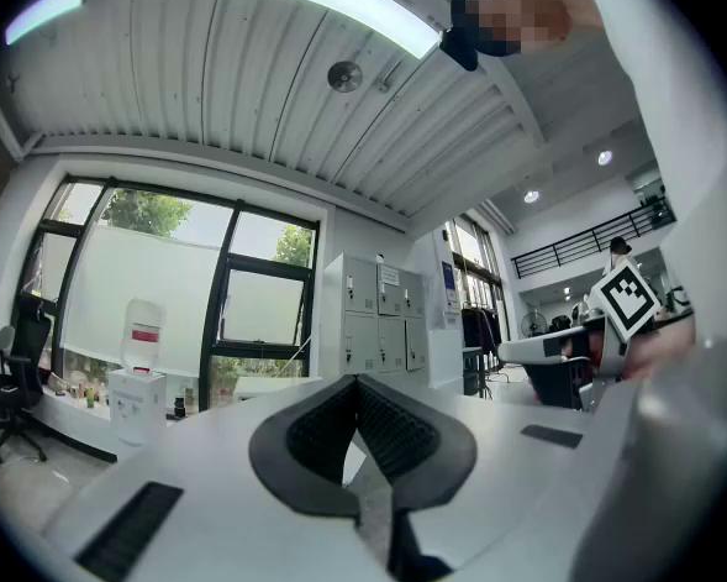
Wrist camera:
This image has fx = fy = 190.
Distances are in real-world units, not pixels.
1. How much distance lies between pixel [493, 232] and pixel [357, 309], point to point?
around 7.33 m
2. Can you tell how far pixel [415, 351] is from the camera?
around 1.59 m
3. What depth would a depth sensor at the camera report for pixel [357, 309]?
around 1.38 m
4. please estimate depth for pixel [512, 398]
around 2.05 m
5. Find the depth of pixel [221, 155].
around 1.32 m
6. Kindly provide the distance between pixel [221, 155] and pixel [415, 351].
around 2.68 m
7. Along the viewing direction, how far away is pixel [493, 232]?
around 6.19 m
8. Let me know whether pixel [254, 251] is farther from the camera than 0.8 m. True or false?
true
